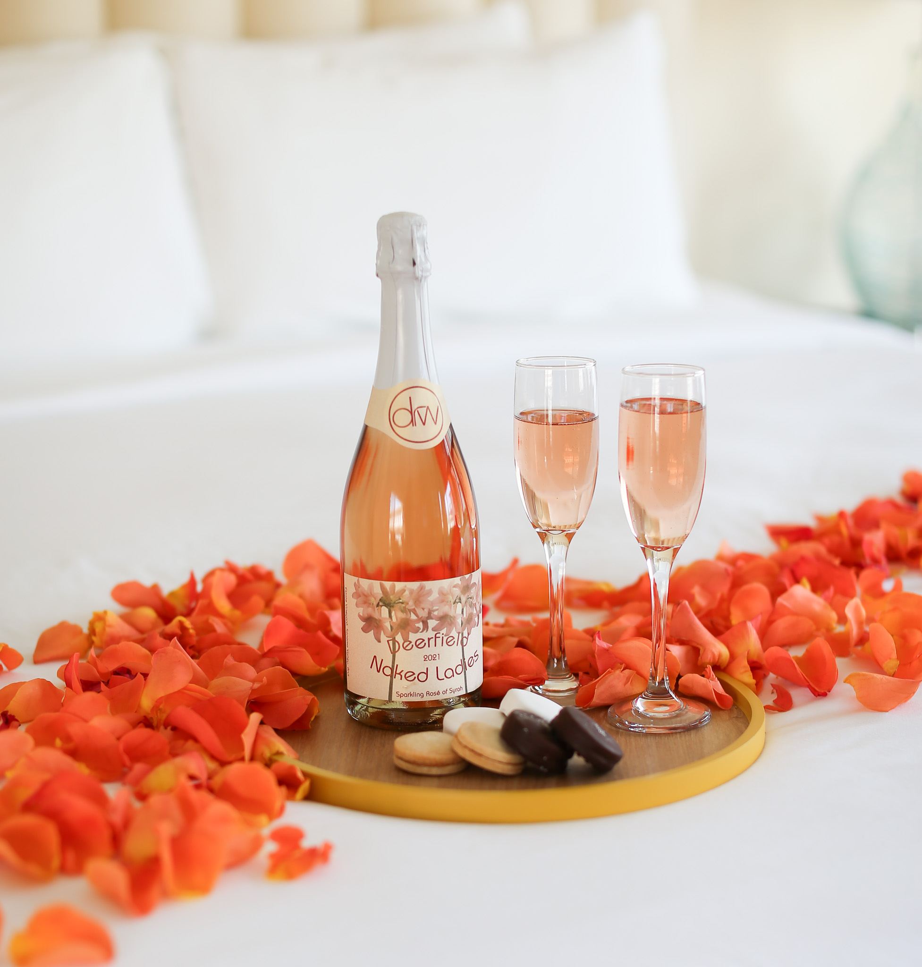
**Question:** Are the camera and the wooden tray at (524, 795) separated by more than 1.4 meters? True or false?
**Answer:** false

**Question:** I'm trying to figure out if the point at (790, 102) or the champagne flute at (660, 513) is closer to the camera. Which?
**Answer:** the champagne flute at (660, 513)

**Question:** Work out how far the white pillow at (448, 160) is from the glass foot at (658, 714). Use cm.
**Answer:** roughly 141.9 centimeters

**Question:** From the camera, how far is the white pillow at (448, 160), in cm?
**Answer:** roughly 226.3 centimeters

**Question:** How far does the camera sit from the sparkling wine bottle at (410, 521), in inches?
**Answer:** roughly 40.8 inches

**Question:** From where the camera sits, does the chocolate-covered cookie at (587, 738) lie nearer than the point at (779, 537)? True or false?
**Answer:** true

